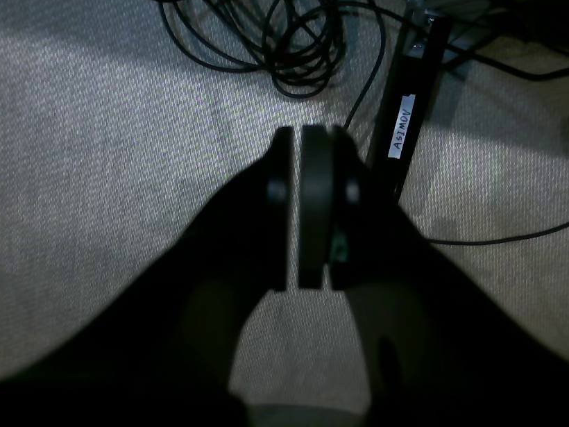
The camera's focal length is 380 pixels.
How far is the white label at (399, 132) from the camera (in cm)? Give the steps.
Physical size ≈ 11.3 cm
Edge pixels: (393, 158), (409, 94)
Size in the image = √((409 − 393)² + (158 − 94)²) = 66 px
Distance from the camera = focal length × physical size ÷ size in the image = 380 × 11.3 ÷ 66 = 65.1 cm
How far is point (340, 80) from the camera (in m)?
0.699
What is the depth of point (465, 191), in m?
0.772
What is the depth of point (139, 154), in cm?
75.1
